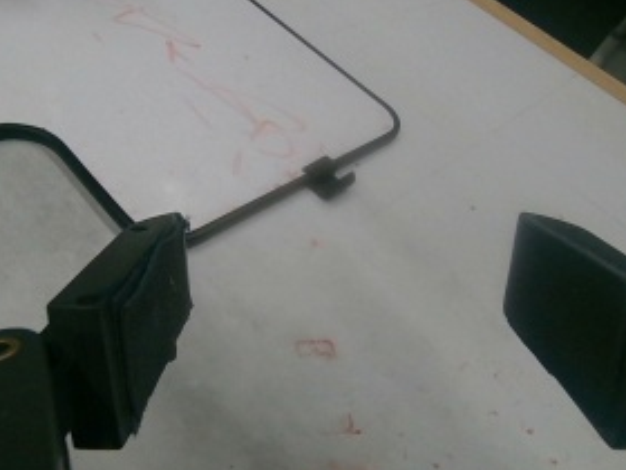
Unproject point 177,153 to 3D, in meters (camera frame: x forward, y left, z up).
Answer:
(0.207, 0.058, 0.035)

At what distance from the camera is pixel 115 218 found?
0.584ft

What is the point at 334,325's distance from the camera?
0.180m

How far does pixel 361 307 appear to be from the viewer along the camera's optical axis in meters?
0.188

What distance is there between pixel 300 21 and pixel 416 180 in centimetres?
14.0

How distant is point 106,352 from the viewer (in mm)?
65

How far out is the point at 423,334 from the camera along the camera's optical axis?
18.9 cm

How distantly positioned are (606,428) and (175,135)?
18.8 centimetres

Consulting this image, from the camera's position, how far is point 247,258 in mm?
186

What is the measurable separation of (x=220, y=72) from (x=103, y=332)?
21.0cm

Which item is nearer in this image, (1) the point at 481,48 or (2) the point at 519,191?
(2) the point at 519,191

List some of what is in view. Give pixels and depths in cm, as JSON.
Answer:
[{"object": "small black clip", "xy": [329, 175], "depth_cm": 22.5}]

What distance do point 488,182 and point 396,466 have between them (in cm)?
16.6

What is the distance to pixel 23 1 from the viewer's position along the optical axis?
0.779 ft

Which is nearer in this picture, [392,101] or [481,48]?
[392,101]

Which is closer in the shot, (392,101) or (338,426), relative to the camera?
(338,426)

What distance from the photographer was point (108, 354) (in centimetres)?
6.5

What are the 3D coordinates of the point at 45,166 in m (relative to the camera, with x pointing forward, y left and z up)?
(0.184, 0.102, 0.026)
